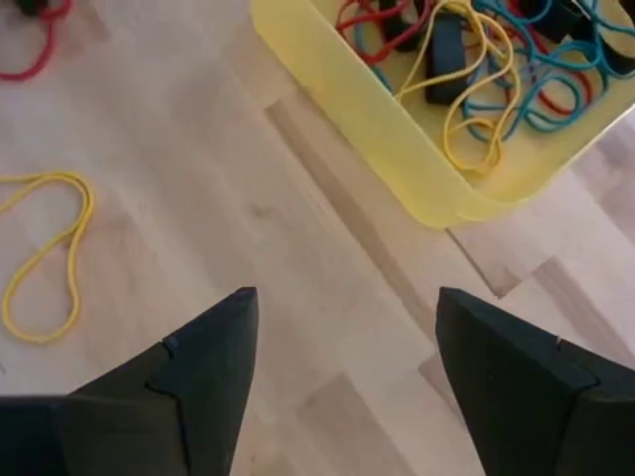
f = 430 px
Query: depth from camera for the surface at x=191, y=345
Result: 73 mm
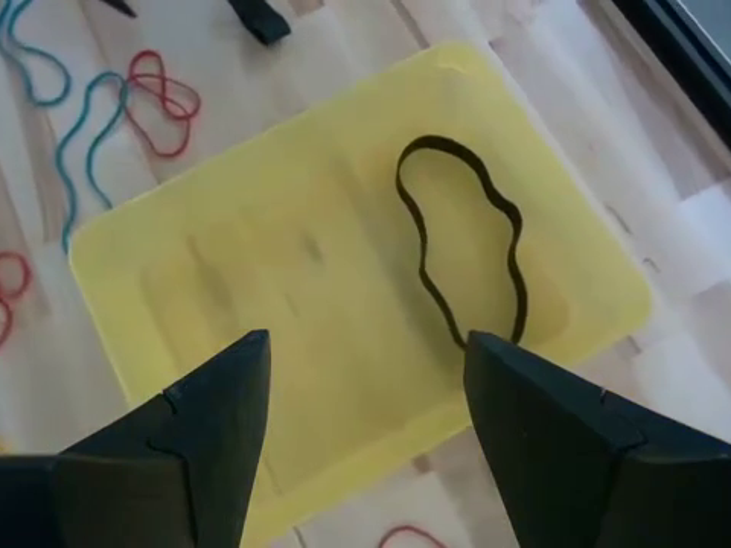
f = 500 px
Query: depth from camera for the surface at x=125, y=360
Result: 304 mm
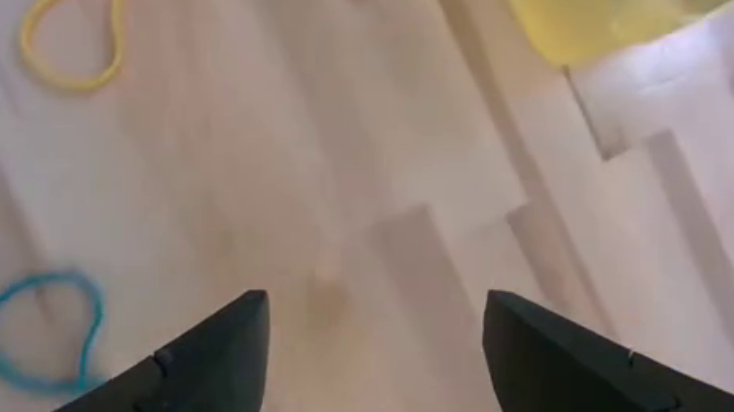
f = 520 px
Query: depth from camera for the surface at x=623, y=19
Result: 186 mm
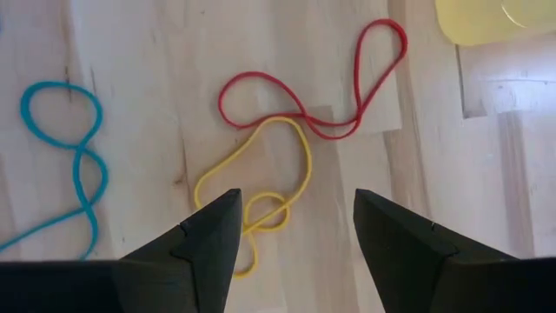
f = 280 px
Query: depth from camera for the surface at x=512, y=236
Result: 192 mm
